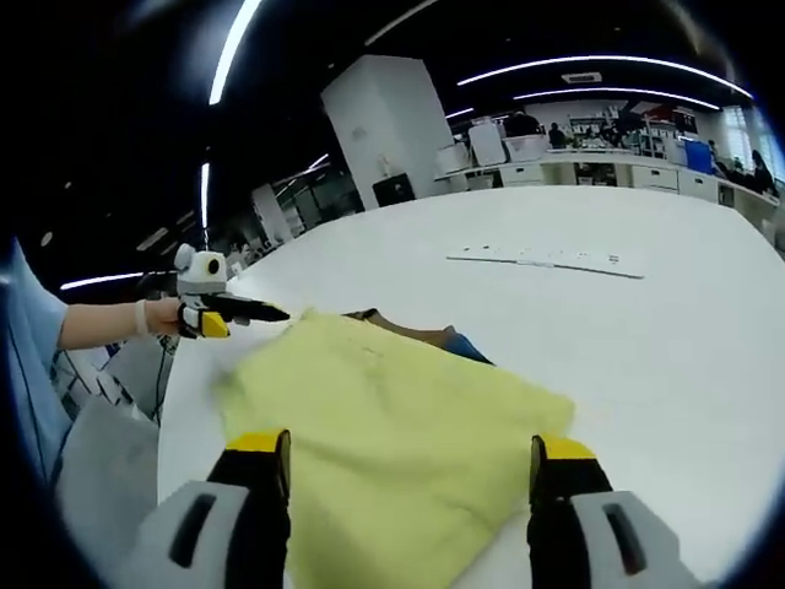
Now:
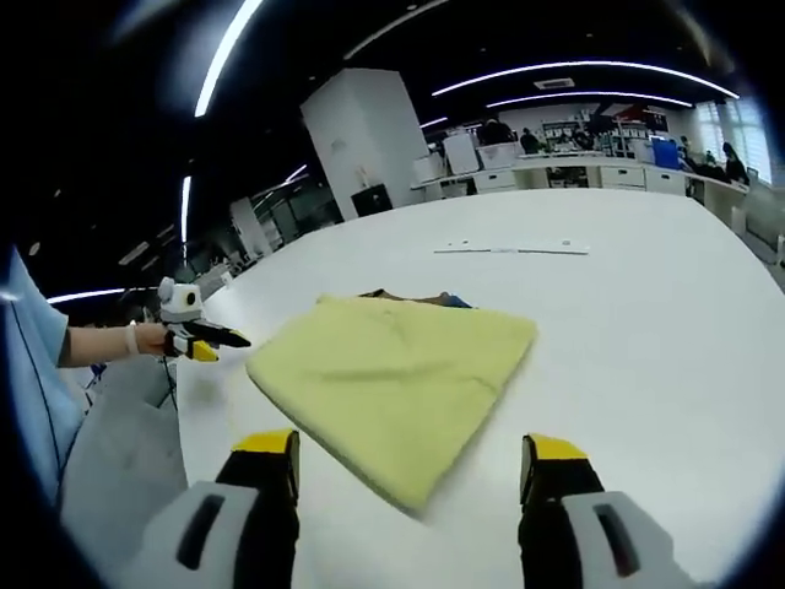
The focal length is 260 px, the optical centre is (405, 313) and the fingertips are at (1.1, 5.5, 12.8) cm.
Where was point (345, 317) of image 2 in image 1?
[321, 347]
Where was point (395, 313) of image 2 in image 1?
[378, 353]
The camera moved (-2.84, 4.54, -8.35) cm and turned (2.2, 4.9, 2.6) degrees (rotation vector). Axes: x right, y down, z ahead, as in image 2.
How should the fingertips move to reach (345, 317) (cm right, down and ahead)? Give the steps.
Match in image 1: (321, 347)
Lens distortion: small
Corrected for the turn = (321, 347) rotated by (-2.2, -4.9, -2.6) degrees = (297, 363)
Parallax in x = 297 - 345 = -48 px
Pixels from centre = 297 - 405 = -108 px
Depth = (focal length · move right - pixels from centre · move ahead) / parallax = (260 · (-2.84) - (-108) · (-8.35)) / (-48) = (-738.4 - 901.8) / (-48) = -1640.2 / (-48) = 34.2 cm
Right of the camera ≈ -8.1 cm
Down from the camera ≈ 0.5 cm
Offset = (right, down, depth) - fingertips = (-8.1, 0.5, 34.2) - (1.1, 5.5, 12.8) = (-9.2, -5.0, 21.4) cm
Between the fingers? no
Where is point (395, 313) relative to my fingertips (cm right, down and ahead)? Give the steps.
Match in image 1: (378, 353)
Lens distortion: small
Corrected for the turn = (378, 353) rotated by (-2.2, -4.9, -2.6) degrees = (357, 366)
Parallax in y = 366 - 313 = 53 px
Pixels from centre = 366 - 313 = 53 px
Depth = (focal length · move down - pixels from centre · move ahead) / parallax = (260 · 4.54 - 53 · (-8.35)) / 53 = (1180.4 - (-442.55)) / 53 = 1622.95 / 53 = 30.6 cm
Right of the camera = (x - centre x) · depth / focal length = (395 - 405) · 30.6 / 260 = -1.2 cm
Down from the camera = (y - centre y) · depth / focal length = (313 - 313) · 30.6 / 260 = 0.0 cm
Offset = (right, down, depth) - fingertips = (-1.2, 0.0, 30.6) - (1.1, 5.5, 12.8) = (-2.3, -5.5, 17.8) cm
Between the fingers? no
